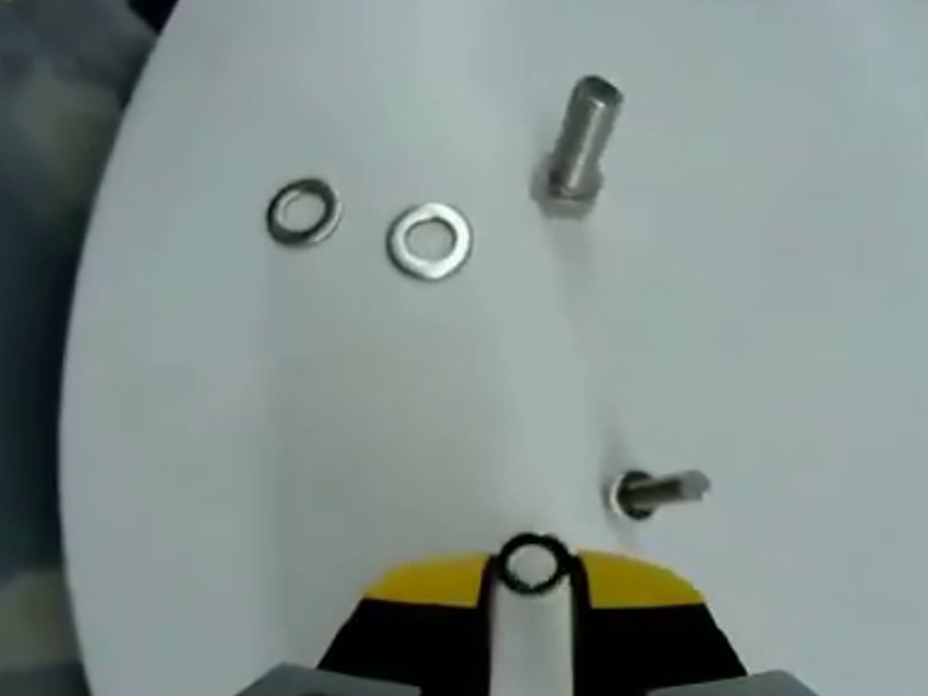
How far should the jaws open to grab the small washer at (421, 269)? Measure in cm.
3.5

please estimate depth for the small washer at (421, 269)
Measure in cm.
20.8

